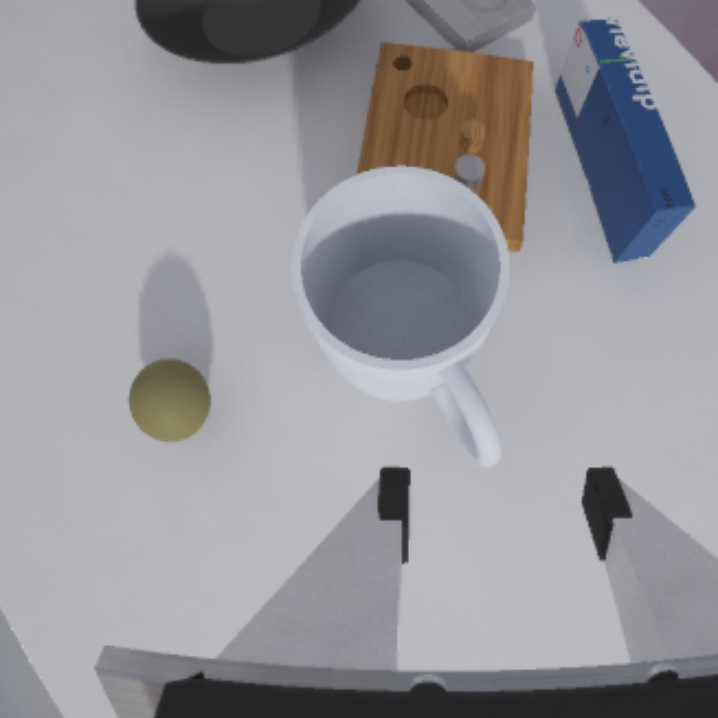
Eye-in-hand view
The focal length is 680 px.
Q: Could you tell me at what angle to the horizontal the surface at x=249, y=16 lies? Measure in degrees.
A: 0°.
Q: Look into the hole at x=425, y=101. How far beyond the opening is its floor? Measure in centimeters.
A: 0.8 centimeters.
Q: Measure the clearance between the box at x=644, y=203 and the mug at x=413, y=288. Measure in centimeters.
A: 7.8 centimeters.
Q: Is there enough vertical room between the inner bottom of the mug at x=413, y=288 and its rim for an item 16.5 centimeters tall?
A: No.
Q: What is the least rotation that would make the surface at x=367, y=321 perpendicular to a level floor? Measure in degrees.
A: 90°.
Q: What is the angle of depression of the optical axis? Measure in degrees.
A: 77°.
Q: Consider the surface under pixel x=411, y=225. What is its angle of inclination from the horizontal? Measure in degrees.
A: 88°.
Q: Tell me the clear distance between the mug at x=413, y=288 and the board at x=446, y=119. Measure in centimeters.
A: 0.9 centimeters.
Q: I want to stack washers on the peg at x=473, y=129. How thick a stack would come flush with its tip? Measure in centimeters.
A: 1.3 centimeters.
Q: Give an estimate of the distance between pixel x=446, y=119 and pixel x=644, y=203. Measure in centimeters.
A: 12.0 centimeters.
